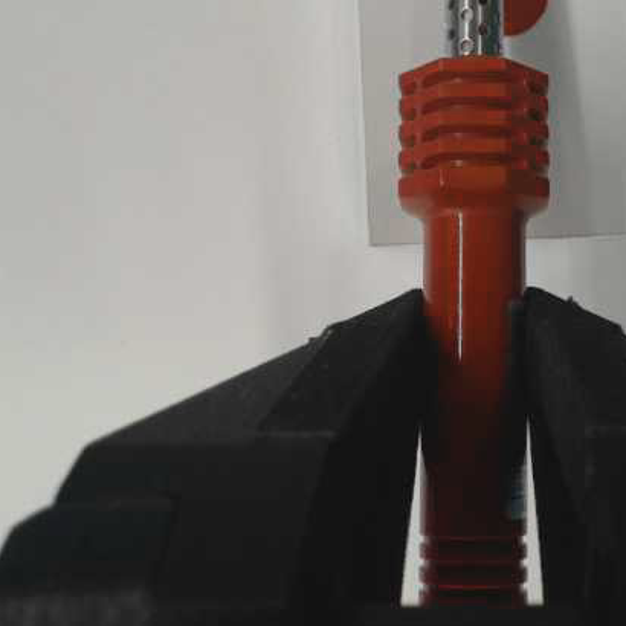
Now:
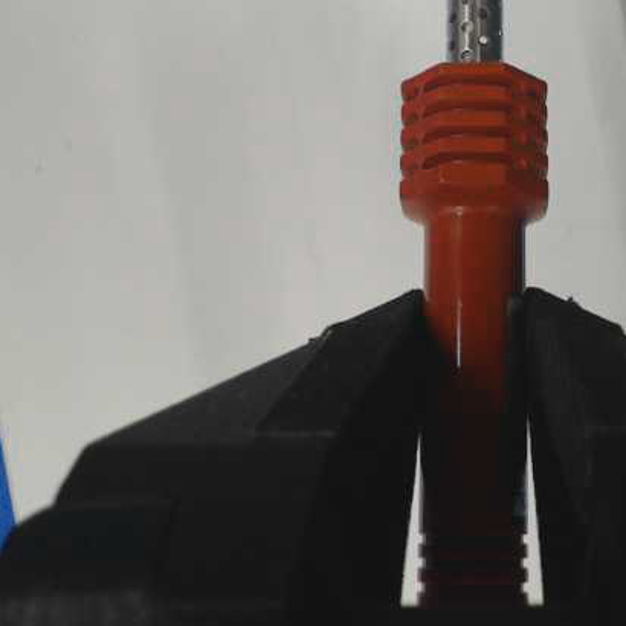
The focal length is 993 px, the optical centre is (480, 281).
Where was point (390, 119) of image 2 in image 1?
hidden
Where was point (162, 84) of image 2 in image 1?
hidden
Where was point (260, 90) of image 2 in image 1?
hidden
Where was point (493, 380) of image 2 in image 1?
moved
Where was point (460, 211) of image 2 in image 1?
moved
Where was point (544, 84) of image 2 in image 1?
moved
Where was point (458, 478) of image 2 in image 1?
moved
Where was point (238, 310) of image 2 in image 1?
out of view
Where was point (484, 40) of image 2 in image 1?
moved
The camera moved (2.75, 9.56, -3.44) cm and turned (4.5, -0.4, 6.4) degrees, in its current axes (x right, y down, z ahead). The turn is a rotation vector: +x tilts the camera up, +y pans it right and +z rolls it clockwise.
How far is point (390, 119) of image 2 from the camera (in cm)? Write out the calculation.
Match in image 1: hidden, so can't triangulate
Depth by eye ≈ 25.2 cm
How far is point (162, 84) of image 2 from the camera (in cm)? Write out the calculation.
Match in image 1: hidden, so can't triangulate
Depth by eye ≈ 24.5 cm
